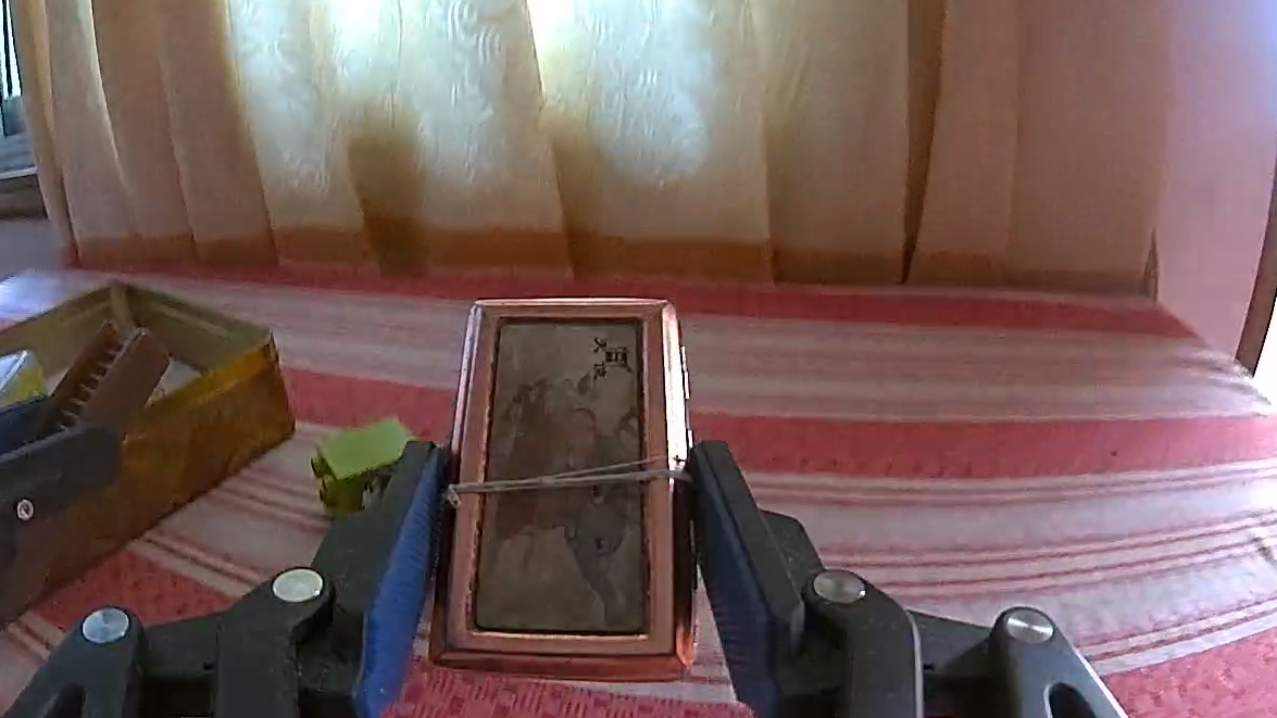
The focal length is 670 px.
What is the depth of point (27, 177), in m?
0.631
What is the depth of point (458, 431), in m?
0.118
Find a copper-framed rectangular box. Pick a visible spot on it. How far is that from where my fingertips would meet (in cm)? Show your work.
Where the fingertips would meet: pixel (569, 470), depth ≈ 12.9 cm
Copper-framed rectangular box: pixel (653, 647), depth ≈ 9.1 cm
Forward = object depth - fingertip depth = 9.1 - 12.9 = -3.8 cm
Right of the fingertips ≈ 1.3 cm
Down from the fingertips ≈ 1.9 cm
Total distance = √(forward² + right² + down²) = √((-3.8)² + 1.3² + 1.9²) = 4.4 cm
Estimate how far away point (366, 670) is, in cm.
6.6
